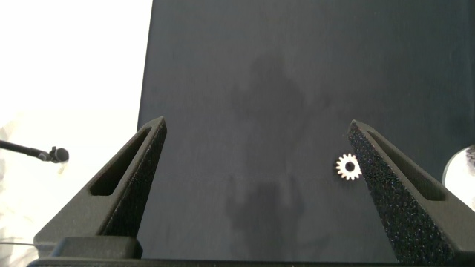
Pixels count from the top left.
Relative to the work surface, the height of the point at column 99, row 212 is 36.5 cm.
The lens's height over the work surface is 43.1 cm.
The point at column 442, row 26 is 0.0 cm above the work surface.
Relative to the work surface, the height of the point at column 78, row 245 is 37.4 cm.
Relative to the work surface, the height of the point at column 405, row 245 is 33.7 cm.
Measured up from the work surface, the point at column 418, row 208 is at 34.7 cm.
